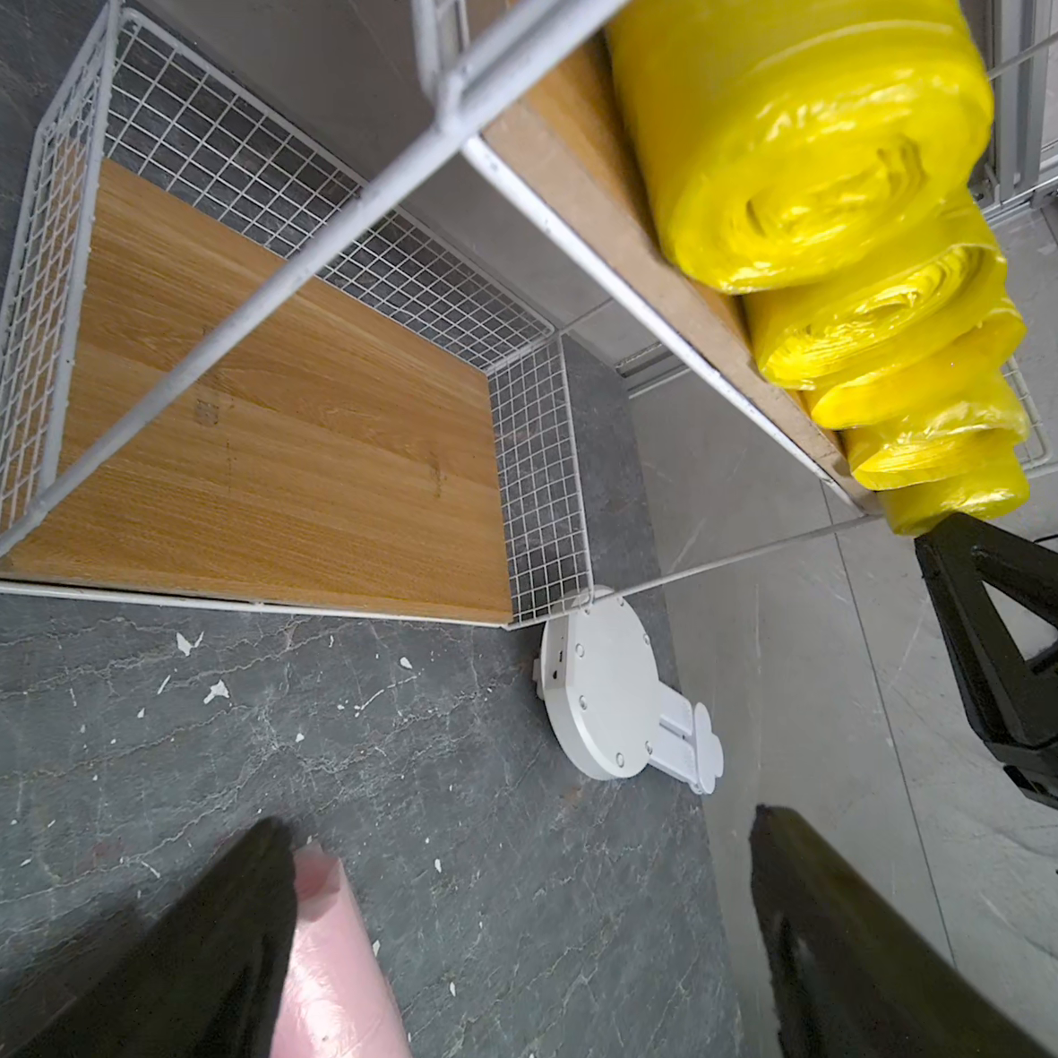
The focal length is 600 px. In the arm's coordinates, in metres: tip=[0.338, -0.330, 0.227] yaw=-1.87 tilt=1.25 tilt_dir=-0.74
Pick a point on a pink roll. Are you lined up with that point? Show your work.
Pink roll: at (333, 978)
Where the gripper would land if lowered vertically: (37, 892)
Gap right in the image: about 0.094 m
Gap up in the image: about -0.024 m
Image right, in the arm's axes = (cos(yaw), sin(yaw)) = (cos(-1.87), sin(-1.87)) = (-0.295, -0.956)
Image up, in the arm's axes = (-sin(yaw), cos(yaw)) = (0.956, -0.295)
Move = gap right * image right + gap up * image up = 0.094 * (-0.295, -0.956) + (-0.024) * (0.956, -0.295) = (-0.051, -0.083) m
Target = tip + move = (0.338, -0.330) + (-0.051, -0.083) = (0.287, -0.413) m
Distance to move = sqrt((-0.051)^2 + (-0.083)^2) = 0.097 m
Lined up (within 0.02 m)? 0.097 >= 0.02, so no
